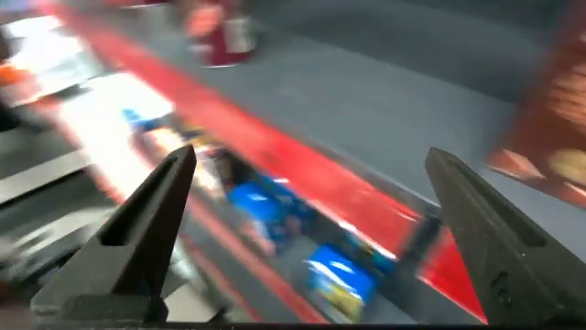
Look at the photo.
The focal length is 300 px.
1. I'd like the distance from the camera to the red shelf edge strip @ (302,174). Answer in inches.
9.8 inches from the camera.
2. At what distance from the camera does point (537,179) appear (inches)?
That's 7.1 inches.
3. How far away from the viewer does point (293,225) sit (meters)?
0.568 meters or so.
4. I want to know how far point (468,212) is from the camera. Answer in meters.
0.095 meters.
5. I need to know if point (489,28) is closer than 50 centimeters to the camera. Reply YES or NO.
YES
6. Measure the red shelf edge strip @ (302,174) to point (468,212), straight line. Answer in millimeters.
That's roughly 162 millimeters.
